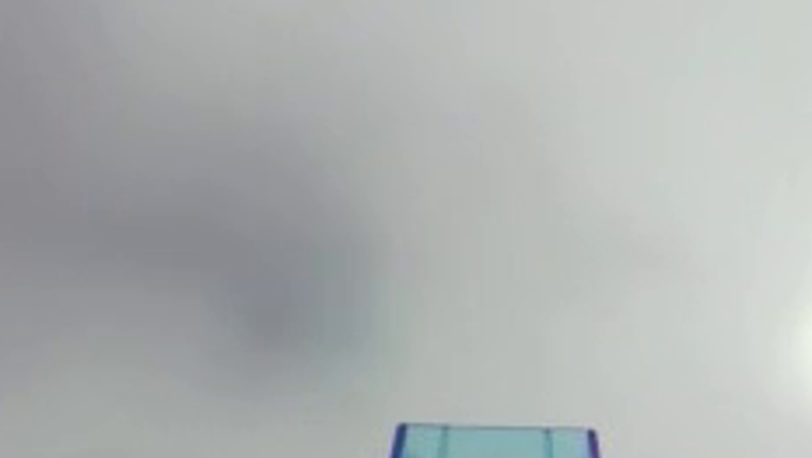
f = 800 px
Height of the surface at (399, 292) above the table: 0.0 cm
